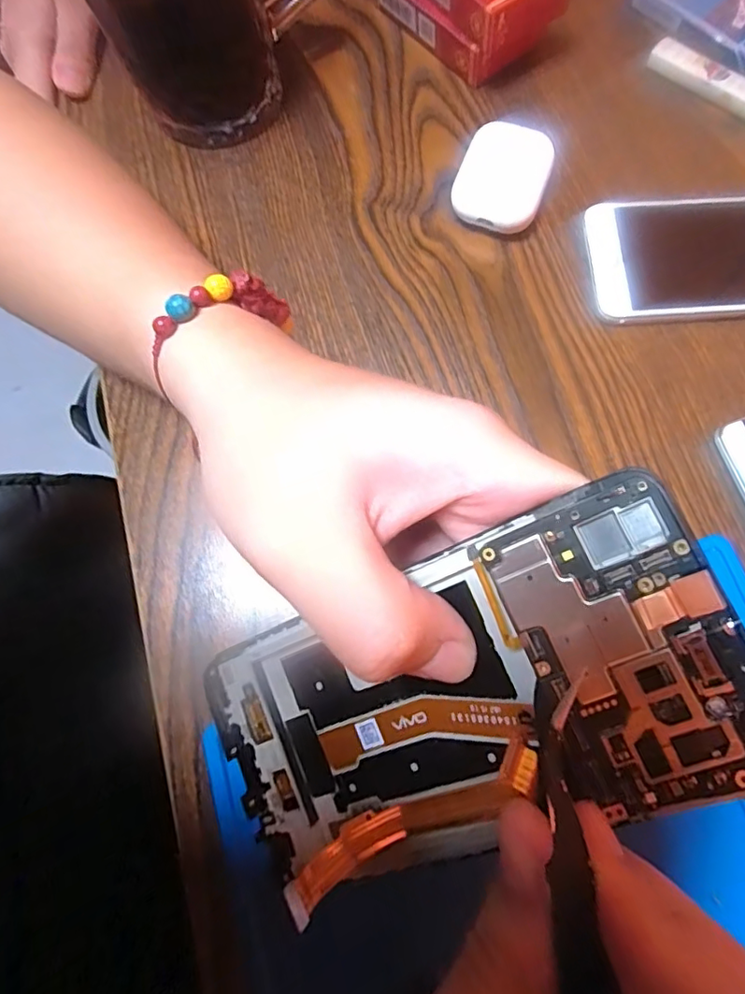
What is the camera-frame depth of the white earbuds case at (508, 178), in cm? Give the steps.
Edges: (519, 124), (482, 230)
Physical size parallel to the image plane: about 5.9 cm
Size in the image = sqrt((519 - 482)^2 + (230 - 124)^2) = 112 px
Focal length: about 540 px
Depth = focal length * physical size / size in the image = 540 * 5.9 / 112 = 28.4 cm
